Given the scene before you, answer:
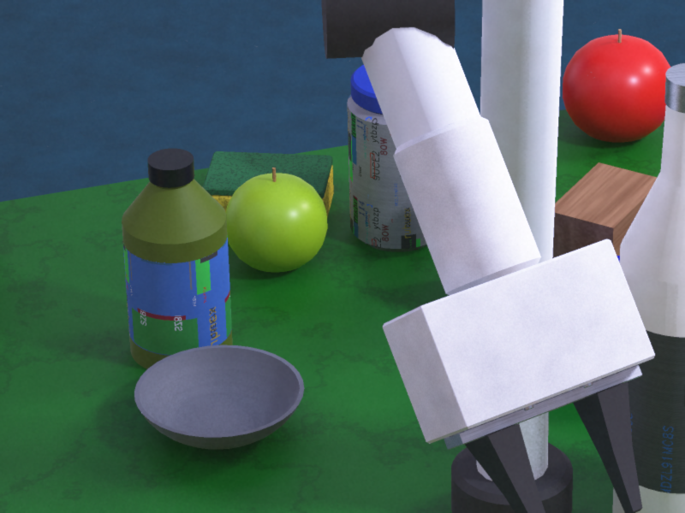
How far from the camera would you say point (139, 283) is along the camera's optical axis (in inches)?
77.63

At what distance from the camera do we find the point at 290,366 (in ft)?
6.41

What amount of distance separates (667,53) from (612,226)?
7.618 ft

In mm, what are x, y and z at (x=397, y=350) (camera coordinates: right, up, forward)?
(26, -45, 1440)

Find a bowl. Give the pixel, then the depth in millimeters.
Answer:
[219, 395], 1966 millimeters

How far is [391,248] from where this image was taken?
2122 millimetres

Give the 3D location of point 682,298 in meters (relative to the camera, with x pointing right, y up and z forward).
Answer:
(0.195, -0.024, 1.728)

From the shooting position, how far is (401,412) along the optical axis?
1.95 metres

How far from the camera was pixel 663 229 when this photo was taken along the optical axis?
1.72 metres

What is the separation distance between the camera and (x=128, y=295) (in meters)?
1.99

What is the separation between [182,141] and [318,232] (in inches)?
81.71

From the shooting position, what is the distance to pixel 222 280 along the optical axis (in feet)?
6.50

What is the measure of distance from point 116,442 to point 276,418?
10.4 cm

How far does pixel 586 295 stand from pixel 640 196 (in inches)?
26.07

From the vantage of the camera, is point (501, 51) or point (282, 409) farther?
point (282, 409)

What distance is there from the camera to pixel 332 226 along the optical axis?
216.4 cm

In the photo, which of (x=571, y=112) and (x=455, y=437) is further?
(x=571, y=112)

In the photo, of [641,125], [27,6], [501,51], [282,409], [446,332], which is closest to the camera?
[446,332]
